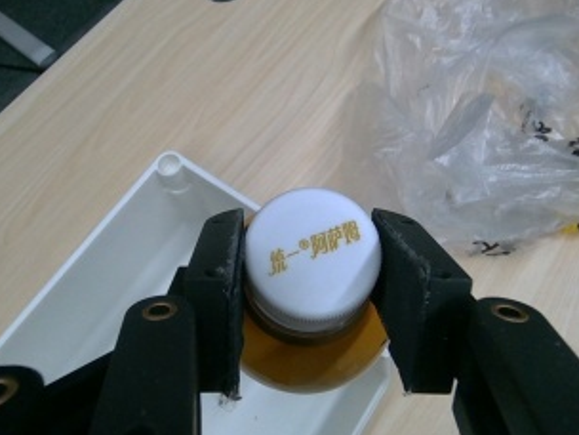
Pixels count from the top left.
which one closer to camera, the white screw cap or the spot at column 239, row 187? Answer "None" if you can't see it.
The nearer one is the white screw cap.

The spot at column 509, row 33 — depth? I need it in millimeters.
Depth: 389 millimetres.

